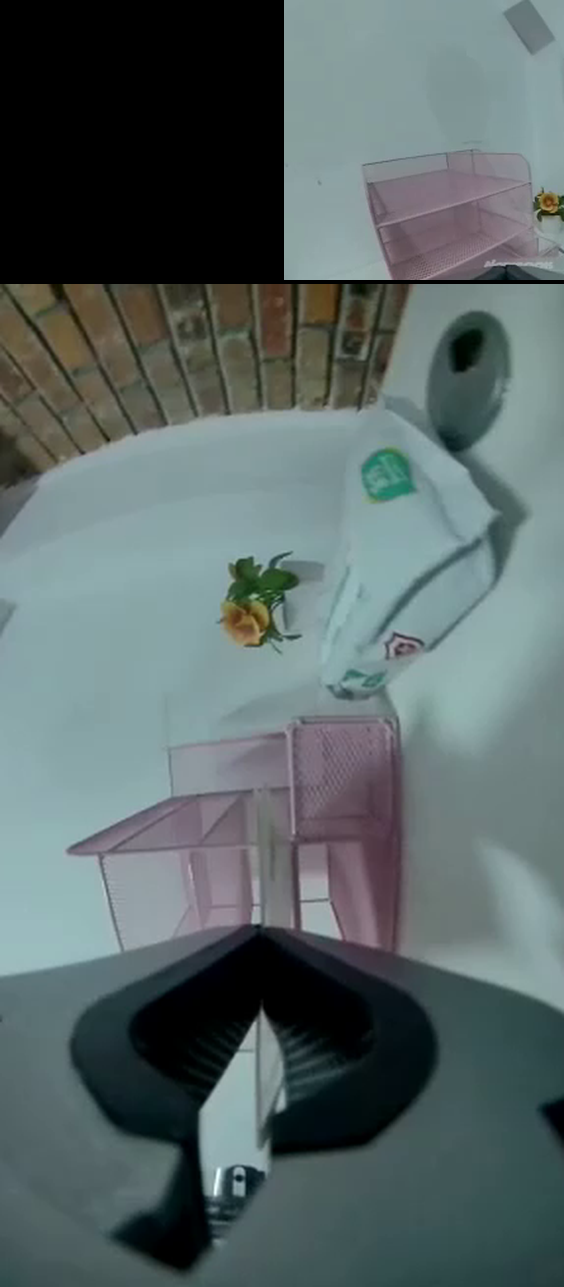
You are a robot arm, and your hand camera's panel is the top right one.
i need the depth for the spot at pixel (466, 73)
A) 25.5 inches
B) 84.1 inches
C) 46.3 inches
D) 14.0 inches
A
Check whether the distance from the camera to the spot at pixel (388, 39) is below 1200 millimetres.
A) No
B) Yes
B
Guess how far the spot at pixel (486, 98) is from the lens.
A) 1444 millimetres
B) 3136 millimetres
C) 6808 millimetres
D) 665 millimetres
D
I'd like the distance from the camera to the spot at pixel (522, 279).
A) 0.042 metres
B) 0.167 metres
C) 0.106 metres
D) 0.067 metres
D
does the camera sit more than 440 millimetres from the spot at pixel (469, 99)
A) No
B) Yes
B
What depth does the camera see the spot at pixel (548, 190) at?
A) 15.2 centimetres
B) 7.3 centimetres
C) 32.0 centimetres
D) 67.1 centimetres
D
